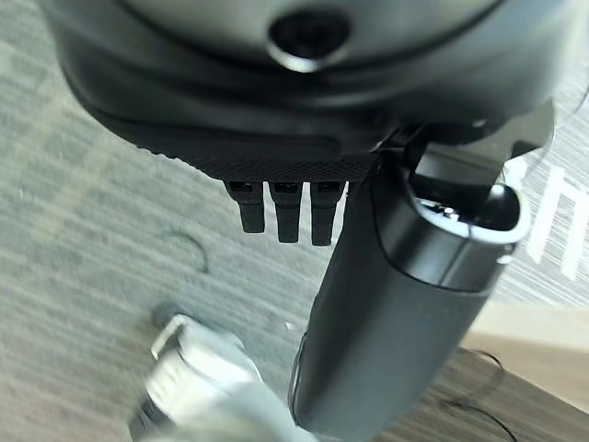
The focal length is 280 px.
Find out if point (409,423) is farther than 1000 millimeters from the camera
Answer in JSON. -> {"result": false}
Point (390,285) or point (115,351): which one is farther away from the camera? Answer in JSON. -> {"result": "point (115,351)"}
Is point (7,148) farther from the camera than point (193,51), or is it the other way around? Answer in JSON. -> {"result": "point (7,148)"}
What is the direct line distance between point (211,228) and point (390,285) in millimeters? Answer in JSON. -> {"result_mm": 575}
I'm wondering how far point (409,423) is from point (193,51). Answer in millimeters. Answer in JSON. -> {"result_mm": 819}
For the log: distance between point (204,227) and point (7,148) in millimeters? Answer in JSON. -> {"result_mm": 390}
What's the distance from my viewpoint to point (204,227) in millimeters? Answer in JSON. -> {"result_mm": 593}
